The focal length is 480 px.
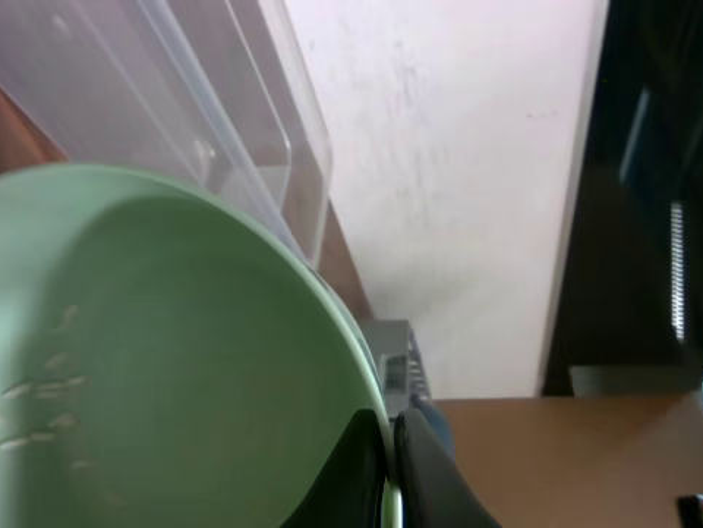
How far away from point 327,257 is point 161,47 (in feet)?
1.727

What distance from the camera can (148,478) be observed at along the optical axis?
14.0 cm

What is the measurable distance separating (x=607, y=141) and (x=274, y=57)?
495 millimetres

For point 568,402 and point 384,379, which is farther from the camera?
point 568,402

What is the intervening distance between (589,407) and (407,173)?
890mm

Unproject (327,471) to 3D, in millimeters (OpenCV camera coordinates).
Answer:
(-3, 29, 67)

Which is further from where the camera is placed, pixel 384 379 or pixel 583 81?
pixel 384 379

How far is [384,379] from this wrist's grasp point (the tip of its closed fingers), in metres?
0.652

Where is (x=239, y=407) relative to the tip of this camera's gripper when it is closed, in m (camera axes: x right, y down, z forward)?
(-0.037, 0.006, 0.040)

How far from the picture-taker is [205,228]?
120 mm

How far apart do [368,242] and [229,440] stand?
26.94 inches

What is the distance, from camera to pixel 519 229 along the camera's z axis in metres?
0.759

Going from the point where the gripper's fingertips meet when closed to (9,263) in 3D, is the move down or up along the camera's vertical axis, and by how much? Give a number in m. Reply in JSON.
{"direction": "up", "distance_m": 0.034}

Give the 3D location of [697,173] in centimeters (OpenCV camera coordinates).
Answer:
(50.2, -13.1, 64.7)

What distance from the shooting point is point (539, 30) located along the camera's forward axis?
1.673 feet

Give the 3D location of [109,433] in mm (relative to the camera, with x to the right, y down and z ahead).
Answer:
(-68, 48, 139)

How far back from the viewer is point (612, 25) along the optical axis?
50.1 cm

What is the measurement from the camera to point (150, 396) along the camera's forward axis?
0.457 ft

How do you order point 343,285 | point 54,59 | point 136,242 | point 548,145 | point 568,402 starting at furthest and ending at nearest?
point 568,402 > point 343,285 > point 548,145 > point 54,59 > point 136,242

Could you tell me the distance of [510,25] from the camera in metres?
0.510

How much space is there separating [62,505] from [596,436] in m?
1.283

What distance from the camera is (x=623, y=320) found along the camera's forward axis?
0.944 metres

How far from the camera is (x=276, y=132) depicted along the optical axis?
0.374 m

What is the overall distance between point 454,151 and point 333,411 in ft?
1.899

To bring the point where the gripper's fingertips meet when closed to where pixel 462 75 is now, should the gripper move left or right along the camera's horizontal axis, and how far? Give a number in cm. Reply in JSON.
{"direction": "right", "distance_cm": 12.7}

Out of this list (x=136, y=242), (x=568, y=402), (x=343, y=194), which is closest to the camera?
(x=136, y=242)

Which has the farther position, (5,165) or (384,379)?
(384,379)
